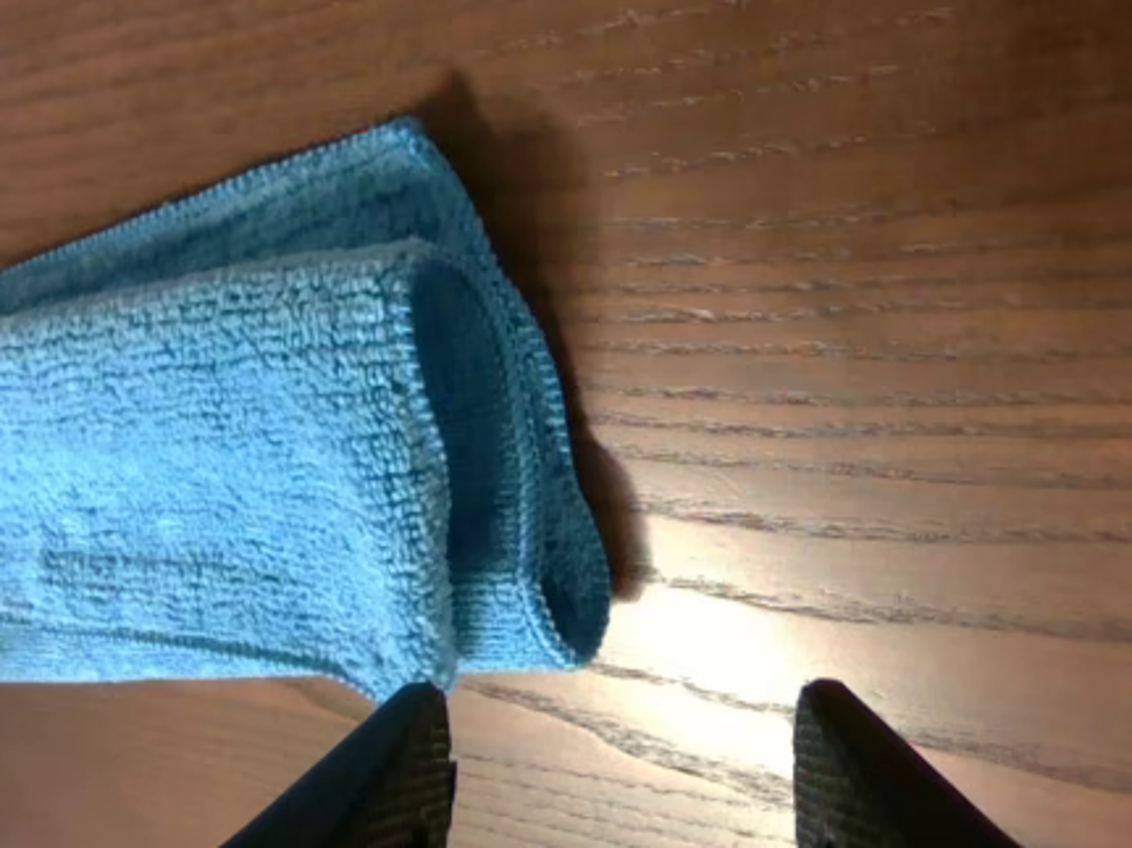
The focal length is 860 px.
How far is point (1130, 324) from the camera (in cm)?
12.8
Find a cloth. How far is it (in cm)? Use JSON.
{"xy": [185, 460], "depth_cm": 17.0}
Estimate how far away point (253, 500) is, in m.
0.170
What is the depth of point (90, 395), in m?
0.171
